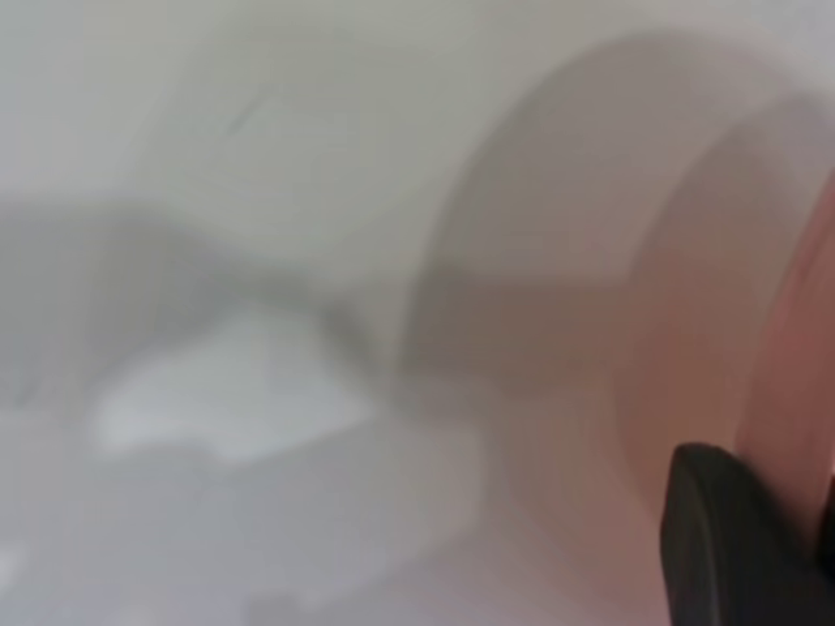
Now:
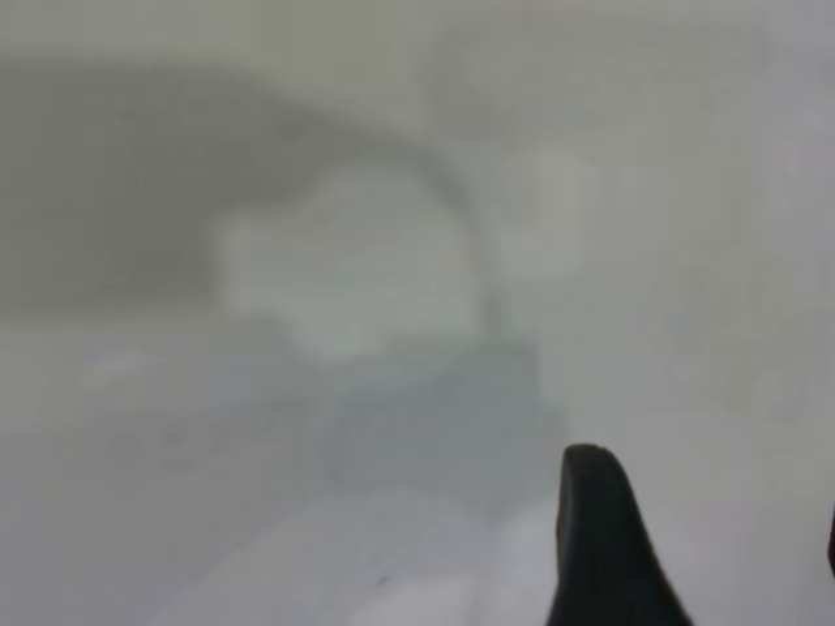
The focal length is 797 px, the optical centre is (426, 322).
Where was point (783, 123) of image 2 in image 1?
out of view
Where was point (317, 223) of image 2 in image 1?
[494, 433]
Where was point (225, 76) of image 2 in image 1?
[455, 290]
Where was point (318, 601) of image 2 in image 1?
out of view
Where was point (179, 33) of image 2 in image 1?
[428, 248]
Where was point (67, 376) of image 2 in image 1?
[252, 542]
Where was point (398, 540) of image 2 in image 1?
out of view
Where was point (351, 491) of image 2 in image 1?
out of view
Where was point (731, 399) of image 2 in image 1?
out of view
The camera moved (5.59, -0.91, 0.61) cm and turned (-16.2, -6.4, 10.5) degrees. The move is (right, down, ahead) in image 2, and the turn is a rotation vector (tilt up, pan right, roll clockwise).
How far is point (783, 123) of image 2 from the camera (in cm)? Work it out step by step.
Match in image 1: out of view, so can't triangulate
Depth: about 21.0 cm
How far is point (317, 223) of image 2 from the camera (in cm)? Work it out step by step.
Match in image 1: (494, 433)
Lens distortion: small
Without the rotation = (494, 433) rotated by (16.2, 6.4, -10.5) degrees = (584, 184)
Parallax in x = 584 - 317 = 267 px
Pixels from centre = 584 - 426 = 158 px
Depth = (focal length * move right - pixels from centre * move ahead) / parallax = (797 * 5.59 - 158 * 0.61) / 267 = (4455.23 - 96.38) / 267 = 4358.85 / 267 = 16.3 cm
